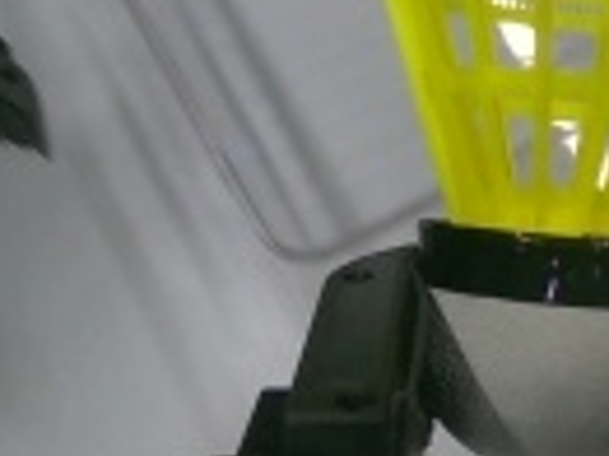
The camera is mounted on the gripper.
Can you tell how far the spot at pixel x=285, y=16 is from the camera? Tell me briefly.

About 12.9 inches from the camera.

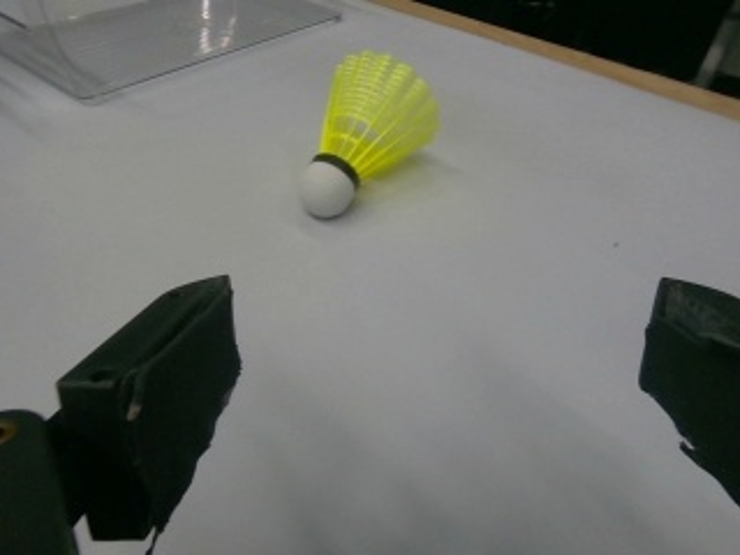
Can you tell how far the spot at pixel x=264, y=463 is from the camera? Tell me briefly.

About 6.3 inches from the camera.

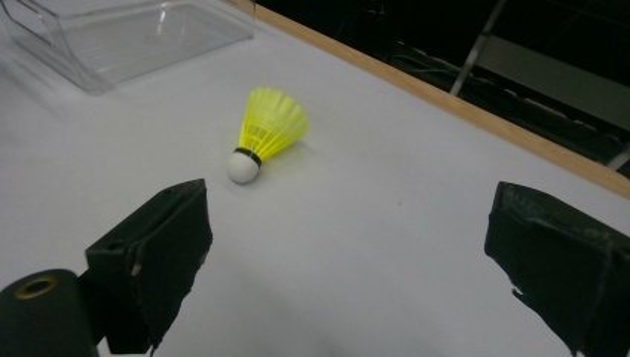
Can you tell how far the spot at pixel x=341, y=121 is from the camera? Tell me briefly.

About 14.7 inches from the camera.

